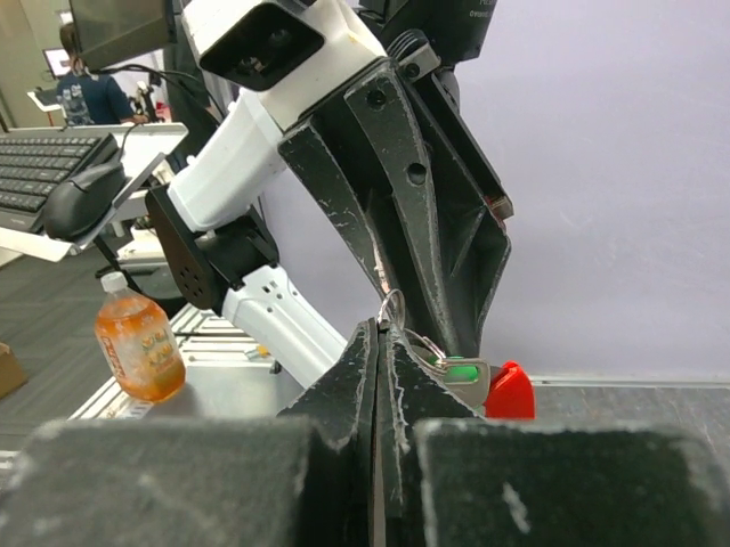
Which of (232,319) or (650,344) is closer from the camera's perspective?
(232,319)

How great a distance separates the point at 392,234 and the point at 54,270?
4.015m

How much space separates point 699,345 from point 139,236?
1.215 m

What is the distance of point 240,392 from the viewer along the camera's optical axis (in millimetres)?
750

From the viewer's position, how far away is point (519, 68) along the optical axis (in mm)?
578

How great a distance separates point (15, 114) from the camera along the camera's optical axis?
411.5 centimetres

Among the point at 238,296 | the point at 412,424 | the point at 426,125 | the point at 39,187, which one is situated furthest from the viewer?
the point at 39,187

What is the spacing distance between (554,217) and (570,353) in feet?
0.725

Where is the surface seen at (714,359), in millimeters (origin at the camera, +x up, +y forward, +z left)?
(-124, 682, -502)

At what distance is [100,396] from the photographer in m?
0.793

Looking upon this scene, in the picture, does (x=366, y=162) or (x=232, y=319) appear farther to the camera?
(x=232, y=319)

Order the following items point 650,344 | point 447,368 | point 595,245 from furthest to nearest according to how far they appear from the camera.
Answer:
point 650,344 > point 595,245 > point 447,368

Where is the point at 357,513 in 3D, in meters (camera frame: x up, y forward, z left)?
(-0.028, 0.058, 0.001)

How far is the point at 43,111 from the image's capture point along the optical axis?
383.8 centimetres

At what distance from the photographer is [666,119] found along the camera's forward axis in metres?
0.565

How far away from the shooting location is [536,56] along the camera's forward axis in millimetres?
567

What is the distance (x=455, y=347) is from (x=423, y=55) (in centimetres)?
11.6

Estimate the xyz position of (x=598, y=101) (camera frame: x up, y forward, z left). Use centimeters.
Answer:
(20.4, 57.4, -27.8)

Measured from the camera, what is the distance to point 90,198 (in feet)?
1.597

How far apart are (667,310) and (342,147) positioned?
2.090 feet

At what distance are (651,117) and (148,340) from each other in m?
0.720

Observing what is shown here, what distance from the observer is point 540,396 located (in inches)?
25.76

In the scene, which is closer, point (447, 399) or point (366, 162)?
point (447, 399)
